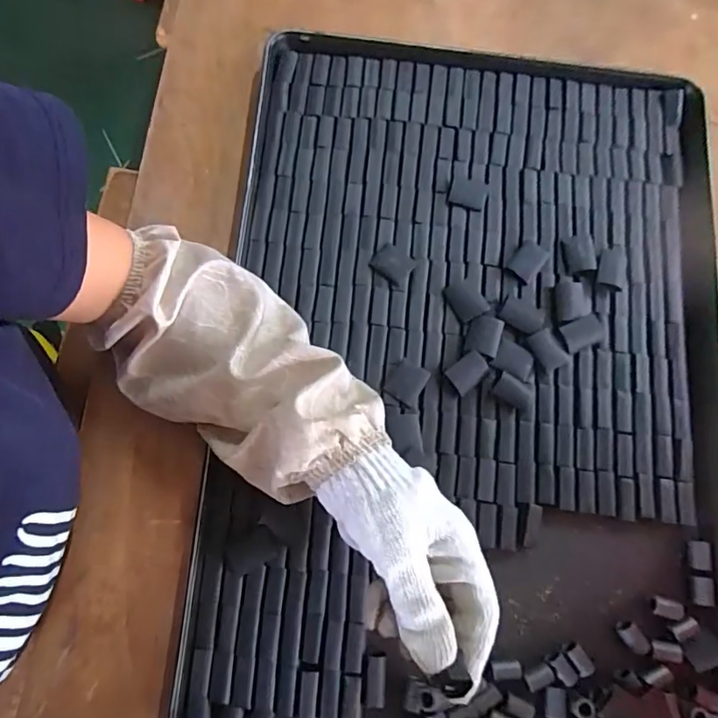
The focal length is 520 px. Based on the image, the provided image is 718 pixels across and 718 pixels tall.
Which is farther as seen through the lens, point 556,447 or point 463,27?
point 463,27

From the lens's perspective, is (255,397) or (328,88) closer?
(255,397)

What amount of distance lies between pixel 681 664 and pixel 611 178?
0.387m

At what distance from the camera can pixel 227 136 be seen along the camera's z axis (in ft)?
1.527

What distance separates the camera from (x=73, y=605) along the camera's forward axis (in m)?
0.346

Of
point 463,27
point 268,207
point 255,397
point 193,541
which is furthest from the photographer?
point 463,27

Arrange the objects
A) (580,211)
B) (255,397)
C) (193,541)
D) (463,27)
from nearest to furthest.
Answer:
(255,397), (193,541), (580,211), (463,27)

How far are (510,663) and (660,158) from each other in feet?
1.448

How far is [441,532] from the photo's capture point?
0.304m

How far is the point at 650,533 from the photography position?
44.2 centimetres

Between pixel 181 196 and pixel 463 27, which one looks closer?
pixel 181 196

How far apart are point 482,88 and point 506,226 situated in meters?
0.140

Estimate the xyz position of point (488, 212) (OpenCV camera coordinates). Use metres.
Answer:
(0.103, -0.125, 0.473)

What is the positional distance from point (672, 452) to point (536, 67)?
351mm

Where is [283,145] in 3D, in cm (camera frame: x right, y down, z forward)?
(-7.0, -18.6, 45.1)

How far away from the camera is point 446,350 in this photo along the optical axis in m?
0.436

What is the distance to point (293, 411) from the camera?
0.298 metres

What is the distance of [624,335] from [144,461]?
39.9cm

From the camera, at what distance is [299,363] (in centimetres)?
32.7

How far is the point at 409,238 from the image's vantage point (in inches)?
17.86

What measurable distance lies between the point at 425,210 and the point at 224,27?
0.264m

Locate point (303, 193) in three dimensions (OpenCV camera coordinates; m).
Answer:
(-0.052, -0.142, 0.445)

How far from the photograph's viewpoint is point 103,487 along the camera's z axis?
0.373 meters
